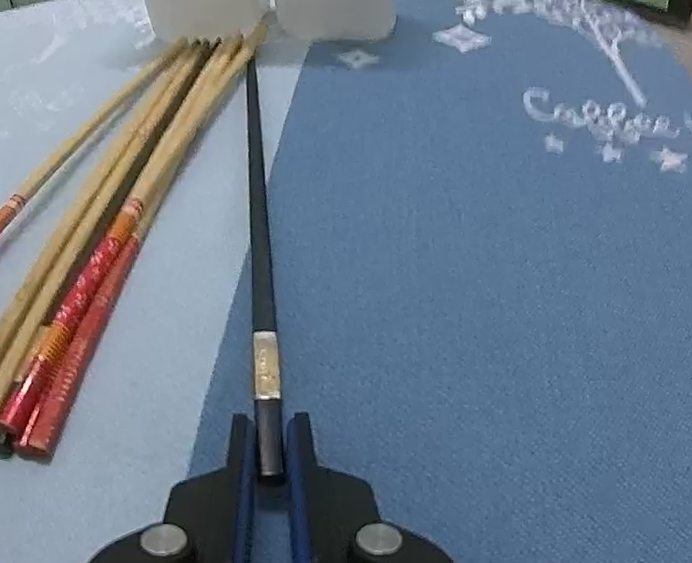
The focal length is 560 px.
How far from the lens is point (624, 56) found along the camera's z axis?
0.916 ft

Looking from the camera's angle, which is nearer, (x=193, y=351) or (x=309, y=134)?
(x=193, y=351)

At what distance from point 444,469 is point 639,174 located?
15.3 centimetres

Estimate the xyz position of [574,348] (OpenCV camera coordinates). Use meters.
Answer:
(0.066, 0.019, 0.151)

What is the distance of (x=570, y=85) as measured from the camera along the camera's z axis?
25.2cm

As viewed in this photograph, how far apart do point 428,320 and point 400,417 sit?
1.25 inches

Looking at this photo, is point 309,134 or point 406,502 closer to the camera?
point 406,502

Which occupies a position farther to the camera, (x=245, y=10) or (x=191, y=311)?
(x=245, y=10)

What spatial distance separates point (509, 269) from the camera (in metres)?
0.171

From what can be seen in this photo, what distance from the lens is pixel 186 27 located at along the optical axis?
28.2 cm

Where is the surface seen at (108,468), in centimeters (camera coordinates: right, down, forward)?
(-5.9, 4.8, 12.7)

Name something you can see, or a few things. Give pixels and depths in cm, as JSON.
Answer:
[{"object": "black chopstick", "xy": [260, 192], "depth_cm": 18.7}, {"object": "darker blue mat", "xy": [541, 284], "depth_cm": 16.7}]

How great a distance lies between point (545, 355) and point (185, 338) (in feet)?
0.336

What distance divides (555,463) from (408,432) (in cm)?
3.9

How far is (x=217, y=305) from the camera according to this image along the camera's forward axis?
0.162 meters

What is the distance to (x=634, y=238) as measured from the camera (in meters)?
0.181

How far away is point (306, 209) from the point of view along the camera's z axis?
7.47 inches

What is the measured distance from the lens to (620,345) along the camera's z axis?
151mm
